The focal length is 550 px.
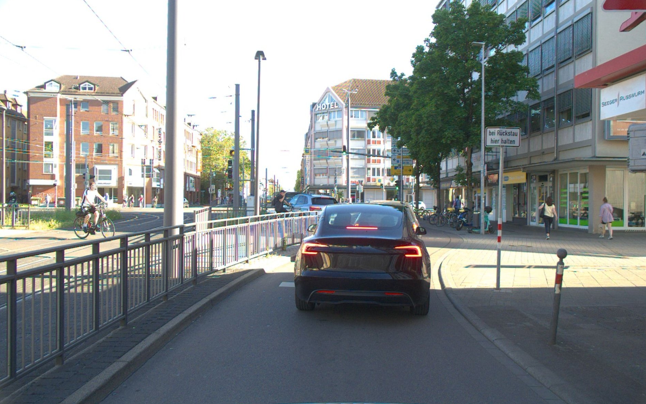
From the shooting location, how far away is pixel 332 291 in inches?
271

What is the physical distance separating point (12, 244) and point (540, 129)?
2662 centimetres

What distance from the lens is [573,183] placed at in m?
29.2

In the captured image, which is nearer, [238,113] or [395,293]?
[395,293]

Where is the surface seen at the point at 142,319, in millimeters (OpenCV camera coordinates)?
(-2060, 1275, 6348)

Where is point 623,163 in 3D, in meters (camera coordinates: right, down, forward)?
(13.82, -1.68, 25.30)

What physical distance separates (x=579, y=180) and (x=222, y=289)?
23.4 m

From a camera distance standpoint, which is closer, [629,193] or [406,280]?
[406,280]

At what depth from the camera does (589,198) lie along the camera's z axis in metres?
26.1

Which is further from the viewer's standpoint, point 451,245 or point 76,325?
point 451,245

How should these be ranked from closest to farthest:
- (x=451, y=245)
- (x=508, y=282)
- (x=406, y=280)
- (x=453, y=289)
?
(x=406, y=280)
(x=453, y=289)
(x=508, y=282)
(x=451, y=245)

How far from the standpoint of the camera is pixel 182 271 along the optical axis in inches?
319

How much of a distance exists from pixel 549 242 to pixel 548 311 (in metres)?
14.0

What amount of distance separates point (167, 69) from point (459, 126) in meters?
20.8

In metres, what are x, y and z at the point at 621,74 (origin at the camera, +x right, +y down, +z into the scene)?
(4.66, -1.88, 8.57)

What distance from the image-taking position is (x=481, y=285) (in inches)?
391

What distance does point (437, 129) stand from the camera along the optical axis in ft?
91.1

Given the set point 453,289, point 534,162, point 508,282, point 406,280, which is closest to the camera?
point 406,280

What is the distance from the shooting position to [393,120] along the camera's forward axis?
37353mm

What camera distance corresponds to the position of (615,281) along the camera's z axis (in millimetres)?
10245

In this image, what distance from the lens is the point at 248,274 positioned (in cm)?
1016

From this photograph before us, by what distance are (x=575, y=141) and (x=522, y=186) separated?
30.3 ft

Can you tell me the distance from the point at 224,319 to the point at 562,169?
25.7 m
